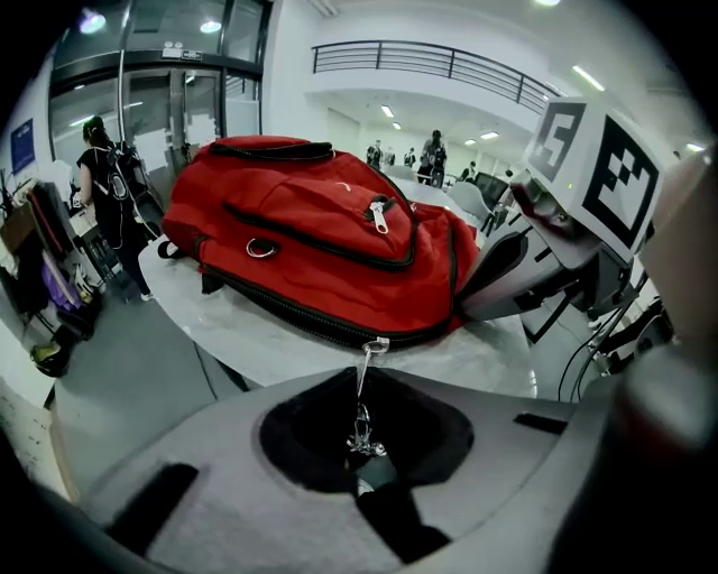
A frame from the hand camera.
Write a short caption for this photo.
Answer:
A gripper reaches toward the zipper of a red bag on a table.
What is the distance between the small metal slider at [377, 345] and the spot at [237, 186], measured point to point?
Answer:
0.21 m.
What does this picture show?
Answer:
A fisheye view shows a gripper in front of a red bag with black zippers lying on a pale table in a bright indoor space, with people in the background.
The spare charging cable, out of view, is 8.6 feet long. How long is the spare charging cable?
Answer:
The spare charging cable is 8.6 feet long.
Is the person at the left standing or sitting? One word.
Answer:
Standing
Along the viewing direction, how far away is the small metal slider at [377, 345]?
Answer:
0.13 m.
